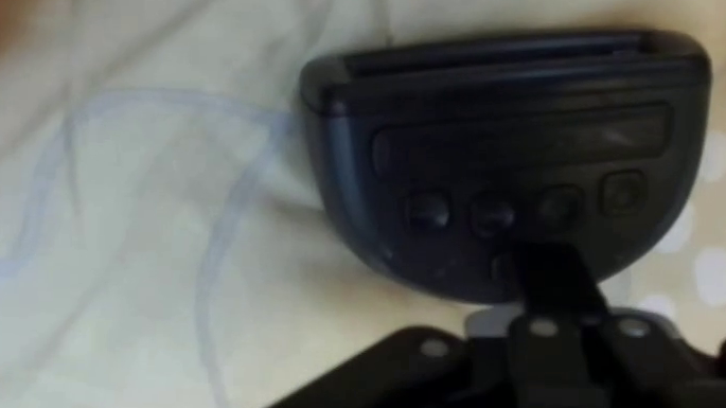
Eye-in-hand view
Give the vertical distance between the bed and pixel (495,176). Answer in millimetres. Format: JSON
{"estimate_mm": 28}
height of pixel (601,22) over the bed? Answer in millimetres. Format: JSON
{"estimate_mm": 0}
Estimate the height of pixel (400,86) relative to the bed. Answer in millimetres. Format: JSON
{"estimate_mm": 23}
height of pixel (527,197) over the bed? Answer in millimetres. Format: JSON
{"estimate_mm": 28}
